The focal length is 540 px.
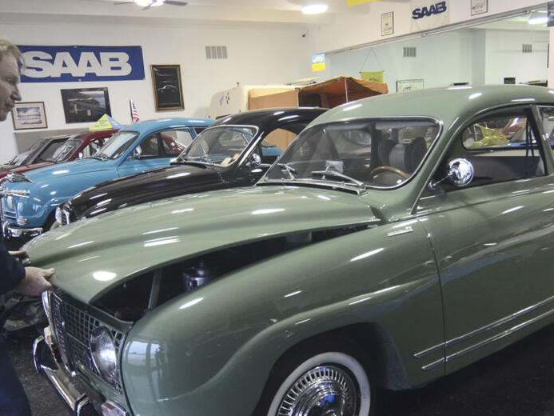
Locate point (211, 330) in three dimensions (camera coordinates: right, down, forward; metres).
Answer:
(-0.24, 0.44, 1.93)

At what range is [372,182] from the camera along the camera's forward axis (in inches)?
120

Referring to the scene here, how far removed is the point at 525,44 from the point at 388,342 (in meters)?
23.8

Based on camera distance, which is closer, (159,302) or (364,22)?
(159,302)

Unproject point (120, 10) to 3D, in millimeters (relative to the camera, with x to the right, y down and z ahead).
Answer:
(-4261, -5313, 15242)

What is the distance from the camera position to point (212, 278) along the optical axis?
7.41 feet

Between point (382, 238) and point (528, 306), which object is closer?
point (382, 238)

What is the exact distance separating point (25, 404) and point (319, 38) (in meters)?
19.1

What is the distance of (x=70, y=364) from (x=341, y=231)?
4.53 ft

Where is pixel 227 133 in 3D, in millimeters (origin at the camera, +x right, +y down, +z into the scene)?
(-591, -875, 6551)

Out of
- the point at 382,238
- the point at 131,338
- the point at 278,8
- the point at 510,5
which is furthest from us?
the point at 278,8

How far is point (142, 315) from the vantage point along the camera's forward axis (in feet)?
6.79

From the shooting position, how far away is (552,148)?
3.43 meters

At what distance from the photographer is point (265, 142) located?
6321 mm

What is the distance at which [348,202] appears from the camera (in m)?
2.68

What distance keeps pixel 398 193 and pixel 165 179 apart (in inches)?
141

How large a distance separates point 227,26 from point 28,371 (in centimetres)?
1694

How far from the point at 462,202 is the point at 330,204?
0.71m

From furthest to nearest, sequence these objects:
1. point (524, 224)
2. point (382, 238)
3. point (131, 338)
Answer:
1. point (524, 224)
2. point (382, 238)
3. point (131, 338)

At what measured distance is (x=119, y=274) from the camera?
1.99m

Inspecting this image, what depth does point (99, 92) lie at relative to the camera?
55.8ft

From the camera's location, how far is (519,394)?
10.1 feet

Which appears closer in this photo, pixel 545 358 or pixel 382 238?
pixel 382 238
